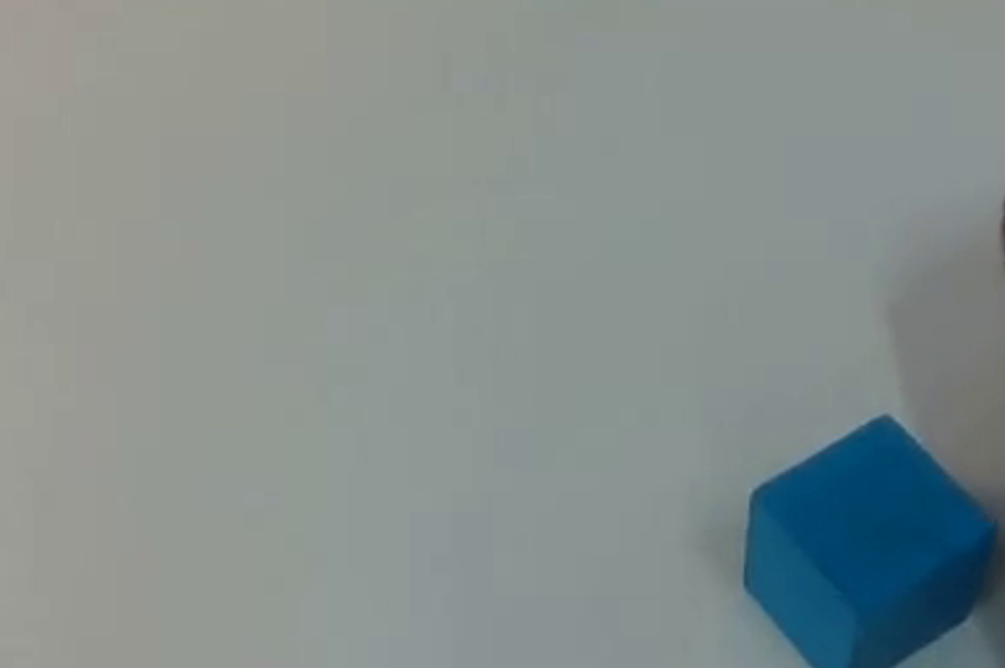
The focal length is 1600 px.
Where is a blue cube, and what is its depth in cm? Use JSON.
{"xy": [870, 549], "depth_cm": 42.9}
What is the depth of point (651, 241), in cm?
56.1
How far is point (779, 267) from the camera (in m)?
0.552
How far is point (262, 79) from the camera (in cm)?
61.5
